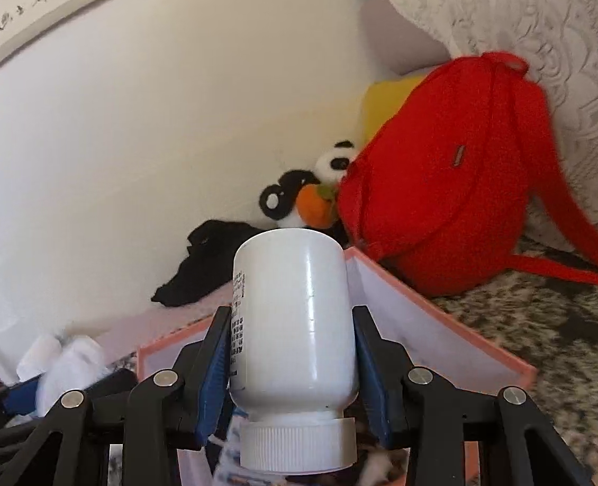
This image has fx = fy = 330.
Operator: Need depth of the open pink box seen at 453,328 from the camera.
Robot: 273 mm.
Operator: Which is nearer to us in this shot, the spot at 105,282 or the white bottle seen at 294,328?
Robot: The white bottle seen at 294,328.
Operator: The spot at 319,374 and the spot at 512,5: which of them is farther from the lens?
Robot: The spot at 512,5.
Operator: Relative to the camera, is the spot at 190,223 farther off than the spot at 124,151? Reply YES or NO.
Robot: YES.
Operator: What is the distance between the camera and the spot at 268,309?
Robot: 104 mm.
